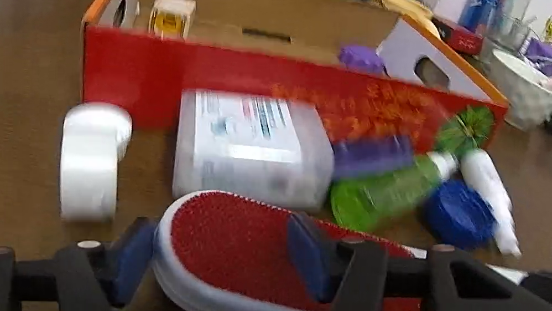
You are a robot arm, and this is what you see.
For the white tape roll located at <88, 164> to come early in a sideways sweep across the picture, which side should the sweep start on, right or left?
left
To drag a cursor across this photo from the white tape roll to the white bottle located at <478, 169>, which way would you move the mouse, left or right?
right
Suppose a depth sensor read the white bottle located at <478, 169> as exactly as far away as the white tape roll, and the reading for the white tape roll was accurate. Was the reading for the white bottle located at <478, 169> too low or too high?
too low
